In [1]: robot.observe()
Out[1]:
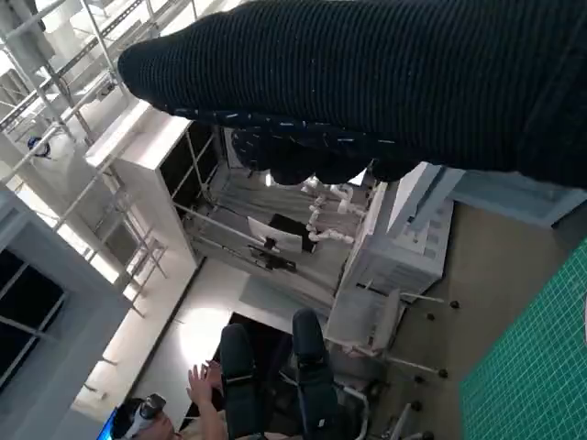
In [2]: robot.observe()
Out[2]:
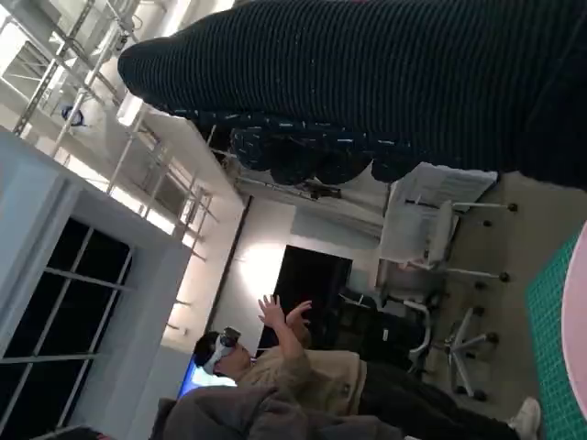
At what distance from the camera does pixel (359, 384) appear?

53 inches

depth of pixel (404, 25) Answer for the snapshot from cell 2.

3 inches

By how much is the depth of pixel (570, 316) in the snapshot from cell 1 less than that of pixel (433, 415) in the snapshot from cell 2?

35 inches

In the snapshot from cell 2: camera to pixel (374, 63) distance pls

3 inches

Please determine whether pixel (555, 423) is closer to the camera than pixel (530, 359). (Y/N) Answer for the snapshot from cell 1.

Y

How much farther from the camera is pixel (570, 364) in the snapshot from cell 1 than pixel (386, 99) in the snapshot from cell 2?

12 inches

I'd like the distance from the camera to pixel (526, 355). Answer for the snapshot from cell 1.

18 inches

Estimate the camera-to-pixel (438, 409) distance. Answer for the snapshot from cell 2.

51 inches

